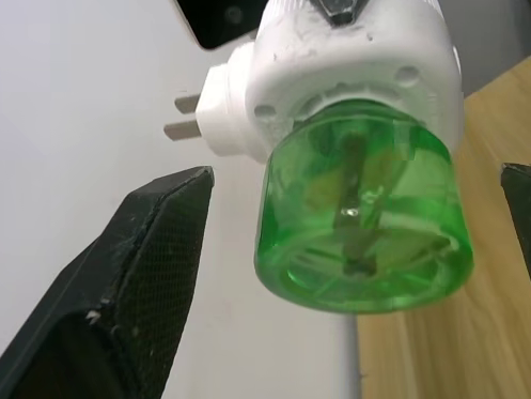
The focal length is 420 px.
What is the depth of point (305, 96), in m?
0.097
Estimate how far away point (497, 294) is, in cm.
33.8
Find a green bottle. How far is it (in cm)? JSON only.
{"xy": [362, 234], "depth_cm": 7.9}
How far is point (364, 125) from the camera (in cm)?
8.9
